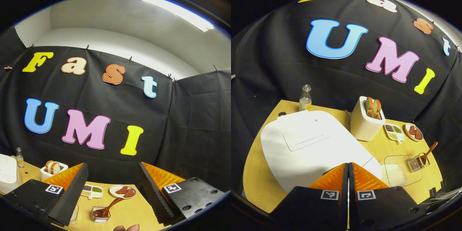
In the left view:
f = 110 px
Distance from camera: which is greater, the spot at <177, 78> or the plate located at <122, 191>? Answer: The spot at <177, 78>.
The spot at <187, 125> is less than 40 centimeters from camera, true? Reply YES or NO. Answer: NO.
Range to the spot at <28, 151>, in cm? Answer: Around 61.6 centimeters.
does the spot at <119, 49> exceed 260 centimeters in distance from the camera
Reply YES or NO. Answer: NO.
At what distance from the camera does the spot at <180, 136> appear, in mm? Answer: Around 810 millimeters.
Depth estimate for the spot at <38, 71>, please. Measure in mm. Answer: Around 696 millimeters.
